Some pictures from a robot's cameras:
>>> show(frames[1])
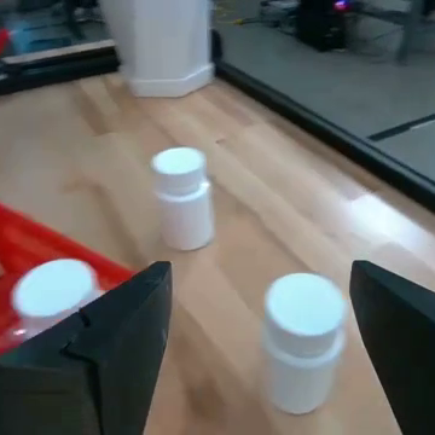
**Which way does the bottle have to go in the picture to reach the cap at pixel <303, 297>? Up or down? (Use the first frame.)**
down

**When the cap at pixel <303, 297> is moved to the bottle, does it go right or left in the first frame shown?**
left

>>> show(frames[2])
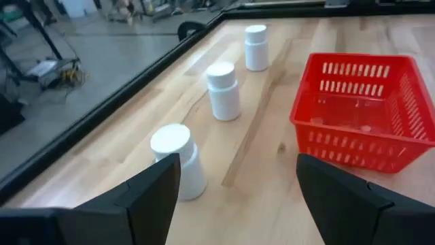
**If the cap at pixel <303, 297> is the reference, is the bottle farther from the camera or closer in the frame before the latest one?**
farther

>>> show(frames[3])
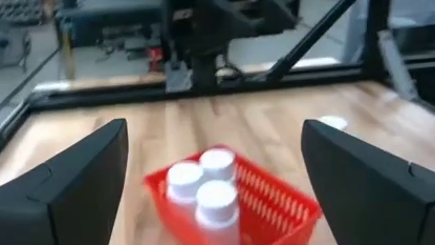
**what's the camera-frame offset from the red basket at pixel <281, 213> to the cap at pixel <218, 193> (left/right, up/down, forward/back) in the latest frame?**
67 mm left, 33 mm up and 32 mm back

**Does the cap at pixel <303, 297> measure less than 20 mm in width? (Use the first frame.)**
no

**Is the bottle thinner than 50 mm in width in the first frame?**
yes

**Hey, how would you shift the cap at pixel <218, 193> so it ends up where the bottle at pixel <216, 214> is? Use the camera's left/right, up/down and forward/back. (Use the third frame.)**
3 mm left, 14 mm down and 15 mm back

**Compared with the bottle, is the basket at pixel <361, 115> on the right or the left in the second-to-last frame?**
right

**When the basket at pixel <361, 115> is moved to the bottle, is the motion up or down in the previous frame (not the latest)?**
up

